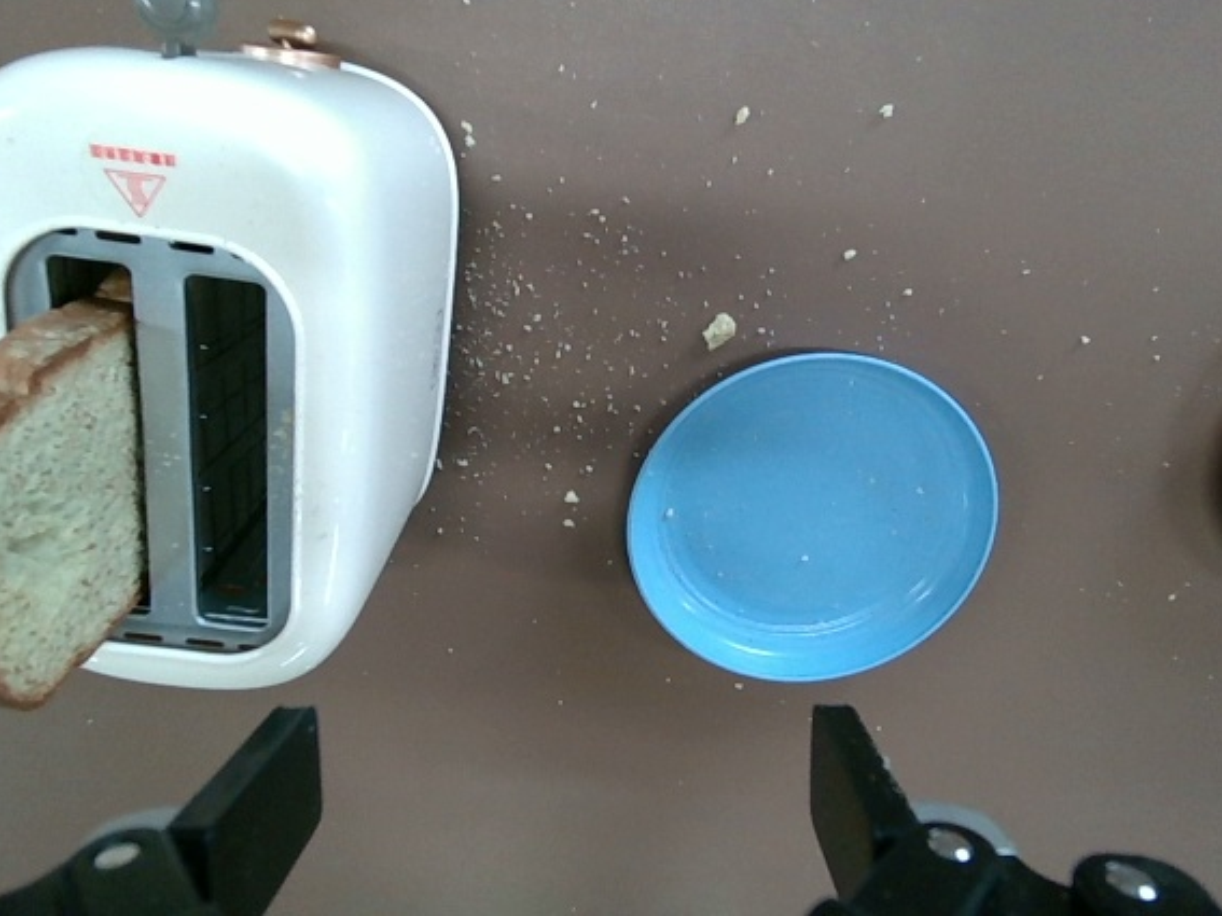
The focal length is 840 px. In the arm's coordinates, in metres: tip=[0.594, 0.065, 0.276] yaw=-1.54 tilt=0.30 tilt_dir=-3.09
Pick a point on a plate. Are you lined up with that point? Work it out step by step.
Plate: pixel (813, 507)
Going straight down, the gripper lands at: (594, 320)
Error right in the picture ≈ 0.117 m
Error up in the picture ≈ -0.108 m
Picture right, in the arm's axes = (cos(yaw), sin(yaw)) = (cos(-1.54), sin(-1.54)) = (0.031, -1.000)
Picture up, in the arm's axes = (-sin(yaw), cos(yaw)) = (1.000, 0.031)
Move = error right * picture right + error up * picture up = 0.117 * (0.031, -1.000) + (-0.108) * (1.000, 0.031) = (-0.104, -0.120) m
New position = tip + move = (0.594, 0.065) + (-0.104, -0.120) = (0.490, -0.055) m
Distance to move = sqrt((-0.104)^2 + (-0.120)^2) = 0.159 m
Lined up (within 0.02 m)? 0.159 >= 0.02, so no
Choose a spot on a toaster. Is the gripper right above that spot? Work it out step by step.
Toaster: pixel (266, 184)
Going straight down, the gripper lands at: (594, 320)
Error right in the picture ≈ -0.090 m
Error up in the picture ≈ 0.090 m
Picture right, in the arm's axes = (cos(yaw), sin(yaw)) = (cos(-1.54), sin(-1.54)) = (0.031, -1.000)
Picture up, in the arm's axes = (-sin(yaw), cos(yaw)) = (1.000, 0.031)
Move = error right * picture right + error up * picture up = -0.090 * (0.031, -1.000) + 0.090 * (1.000, 0.031) = (0.087, 0.093) m
New position = tip + move = (0.594, 0.065) + (0.087, 0.093) = (0.681, 0.158) m
Distance to move = sqrt(0.087^2 + 0.093^2) = 0.127 m
Lined up (within 0.02 m)? 0.127 >= 0.02, so no
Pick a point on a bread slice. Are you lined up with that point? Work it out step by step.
Bread slice: pixel (33, 442)
Going straight down, the gripper lands at: (594, 320)
Error right in the picture ≈ -0.149 m
Error up in the picture ≈ 0.028 m (measured in the arm's xy plane; from this camera angle, the point appears below the landing spot)
Picture right, in the arm's axes = (cos(yaw), sin(yaw)) = (cos(-1.54), sin(-1.54)) = (0.031, -1.000)
Picture up, in the arm's axes = (-sin(yaw), cos(yaw)) = (1.000, 0.031)
Move = error right * picture right + error up * picture up = -0.149 * (0.031, -1.000) + 0.028 * (1.000, 0.031) = (0.023, 0.150) m
New position = tip + move = (0.594, 0.065) + (0.023, 0.150) = (0.617, 0.215) m
Distance to move = sqrt(0.023^2 + 0.150^2) = 0.152 m
Lined up (within 0.02 m)? 0.152 >= 0.02, so no
